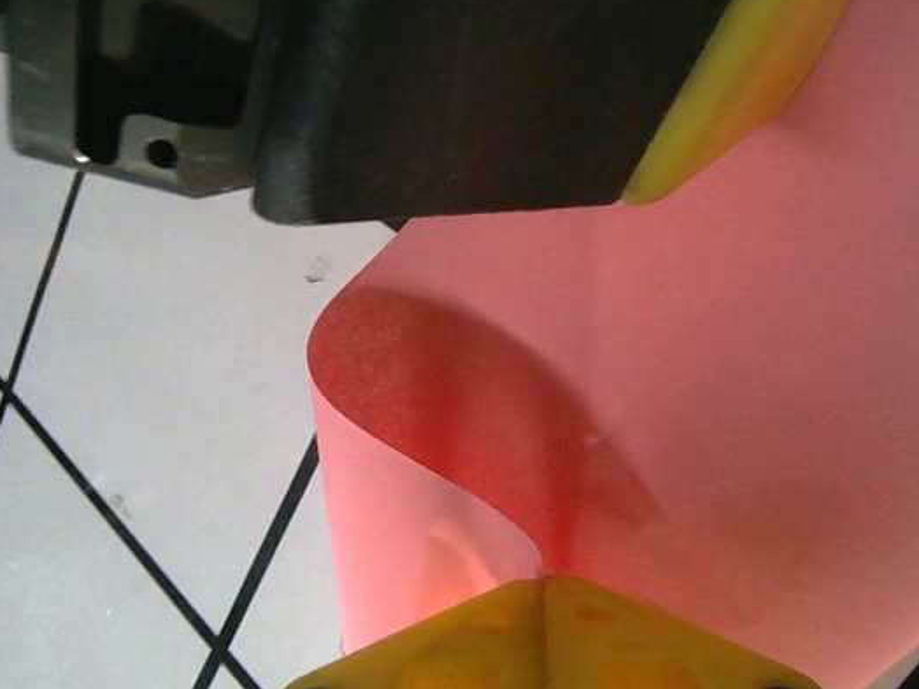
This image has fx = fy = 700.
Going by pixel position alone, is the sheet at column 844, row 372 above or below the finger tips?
above
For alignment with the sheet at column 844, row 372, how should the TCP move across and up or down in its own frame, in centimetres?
right by 4.0 and up by 3.0
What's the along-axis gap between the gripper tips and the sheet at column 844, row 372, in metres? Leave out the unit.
0.013
